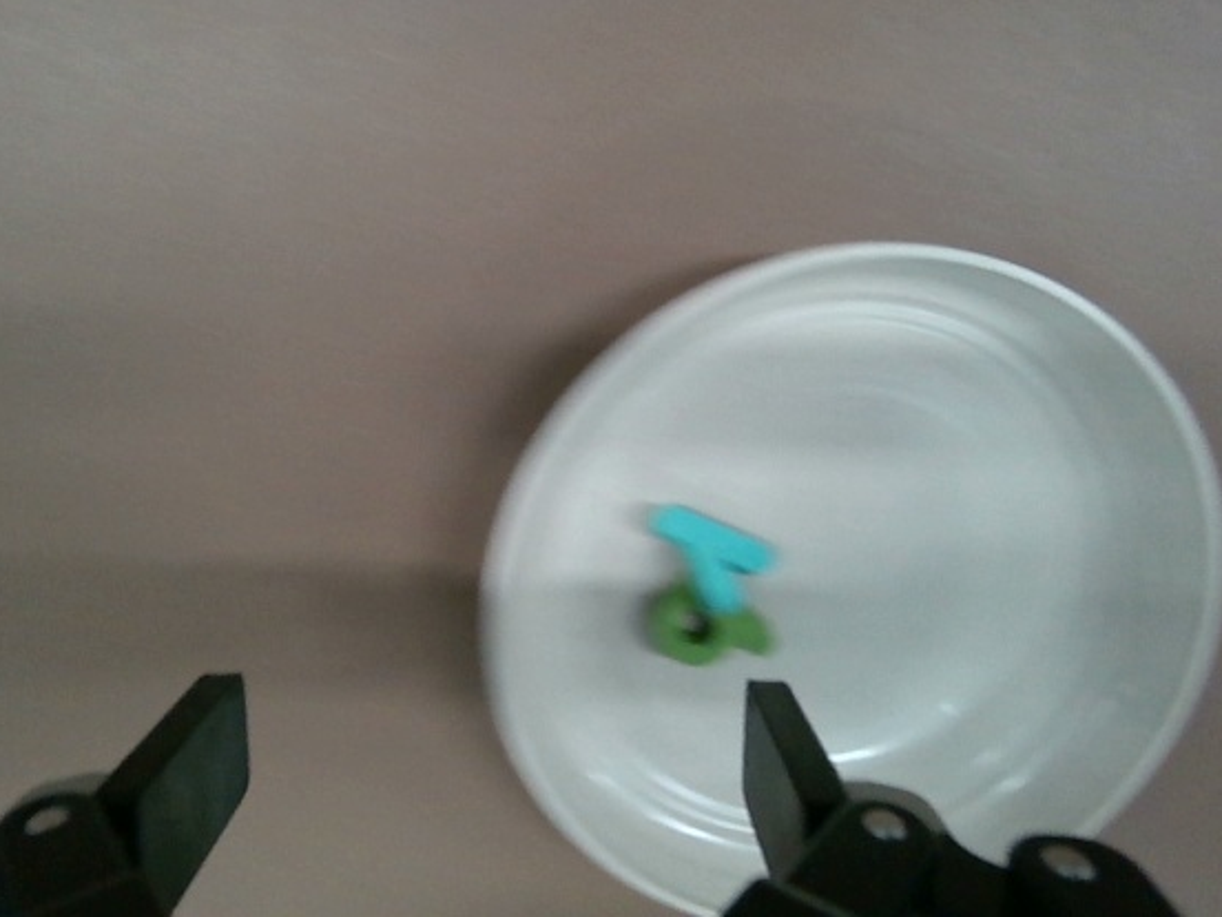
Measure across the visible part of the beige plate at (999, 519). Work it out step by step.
Actual size ≈ 19.9 cm
Opposite edges: (483, 637), (1221, 493)
Size in pixels = sqrt((1221 - 483)^2 + (637 - 493)^2) = 752 px
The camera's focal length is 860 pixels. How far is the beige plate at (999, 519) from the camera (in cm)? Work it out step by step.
Depth = focal length * actual size / size in pixels = 860 * 19.9 / 752 = 22.8 cm
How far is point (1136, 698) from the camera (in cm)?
24.3
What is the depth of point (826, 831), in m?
0.105
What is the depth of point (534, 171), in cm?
22.4
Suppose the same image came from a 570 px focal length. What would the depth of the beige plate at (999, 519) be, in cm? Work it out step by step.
Depth = focal length * actual size / size in pixels = 570 * 19.9 / 752 = 15.1 cm
